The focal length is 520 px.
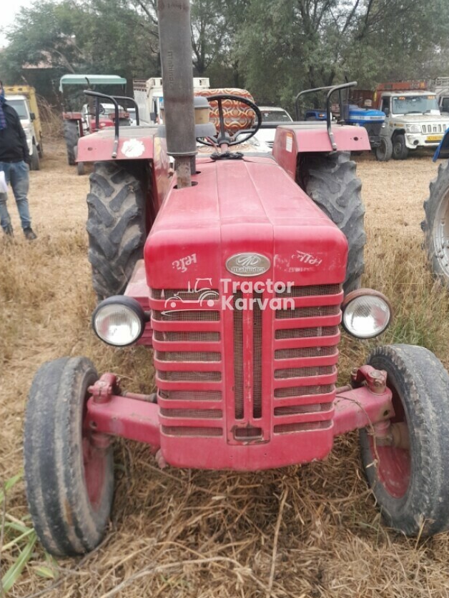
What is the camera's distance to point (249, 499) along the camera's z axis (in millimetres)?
2237

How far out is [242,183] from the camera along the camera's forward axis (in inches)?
92.2

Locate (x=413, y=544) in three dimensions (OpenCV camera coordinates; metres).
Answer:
(0.75, 0.98, 2.05)

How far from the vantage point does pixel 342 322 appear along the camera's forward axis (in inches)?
81.8

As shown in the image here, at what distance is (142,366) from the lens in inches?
124

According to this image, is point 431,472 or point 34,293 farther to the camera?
point 34,293

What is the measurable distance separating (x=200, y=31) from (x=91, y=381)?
20.4 metres

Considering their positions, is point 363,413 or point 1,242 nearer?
point 363,413

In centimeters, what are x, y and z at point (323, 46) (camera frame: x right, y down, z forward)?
(280, -716, 1454)

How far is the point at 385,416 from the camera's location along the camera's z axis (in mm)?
2102

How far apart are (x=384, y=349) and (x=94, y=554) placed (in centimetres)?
145

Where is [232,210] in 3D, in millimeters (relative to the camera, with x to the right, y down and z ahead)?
(30, -321, 1864)

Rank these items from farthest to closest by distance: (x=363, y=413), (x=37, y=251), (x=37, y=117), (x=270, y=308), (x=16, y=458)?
1. (x=37, y=117)
2. (x=37, y=251)
3. (x=16, y=458)
4. (x=363, y=413)
5. (x=270, y=308)

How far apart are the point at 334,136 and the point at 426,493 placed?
7.07 ft

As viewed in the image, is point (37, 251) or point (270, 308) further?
point (37, 251)

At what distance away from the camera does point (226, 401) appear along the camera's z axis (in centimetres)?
180

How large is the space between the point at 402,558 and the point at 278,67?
15.8 meters

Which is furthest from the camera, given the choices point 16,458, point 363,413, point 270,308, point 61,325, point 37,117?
point 37,117

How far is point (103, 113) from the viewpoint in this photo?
530 inches

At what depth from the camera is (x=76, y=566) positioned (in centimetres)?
199

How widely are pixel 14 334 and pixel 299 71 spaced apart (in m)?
14.1

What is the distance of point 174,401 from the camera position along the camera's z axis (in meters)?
1.82

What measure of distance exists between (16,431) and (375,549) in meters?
1.85
